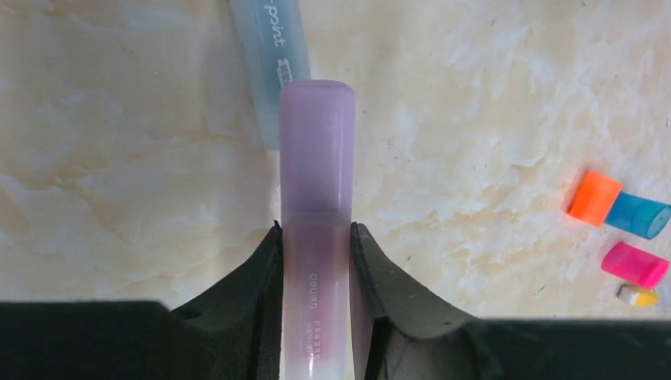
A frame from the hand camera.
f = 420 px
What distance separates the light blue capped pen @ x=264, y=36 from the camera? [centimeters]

14.0

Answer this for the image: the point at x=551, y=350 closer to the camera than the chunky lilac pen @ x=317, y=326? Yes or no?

yes

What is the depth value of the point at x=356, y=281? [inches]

4.2

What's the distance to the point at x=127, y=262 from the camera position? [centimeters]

15.9

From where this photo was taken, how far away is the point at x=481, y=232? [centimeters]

24.3

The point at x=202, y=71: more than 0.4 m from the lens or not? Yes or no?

no

